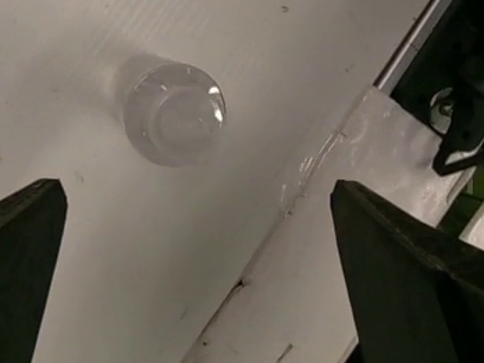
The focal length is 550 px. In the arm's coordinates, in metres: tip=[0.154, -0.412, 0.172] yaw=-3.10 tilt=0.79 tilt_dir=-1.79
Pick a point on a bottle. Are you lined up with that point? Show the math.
Bottle: at (173, 111)
Where the gripper would land if it went straight down: (167, 158)
Offset right in the image ≈ 0.001 m
Offset up in the image ≈ 0.018 m
Image right, in the arm's axes = (cos(yaw), sin(yaw)) = (cos(-3.10), sin(-3.10)) = (-0.999, -0.042)
Image up, in the arm's axes = (-sin(yaw), cos(yaw)) = (0.042, -0.999)
Move = offset right * image right + offset up * image up = 0.001 * (-0.999, -0.042) + 0.018 * (0.042, -0.999) = (0.000, -0.018) m
Goal = tip + move = (0.154, -0.412) + (0.000, -0.018) = (0.154, -0.430) m
Length of the move = sqrt(0.000^2 + (-0.018)^2) = 0.018 m
Lined up (within 0.02 m)? 0.018 < 0.02, so yes
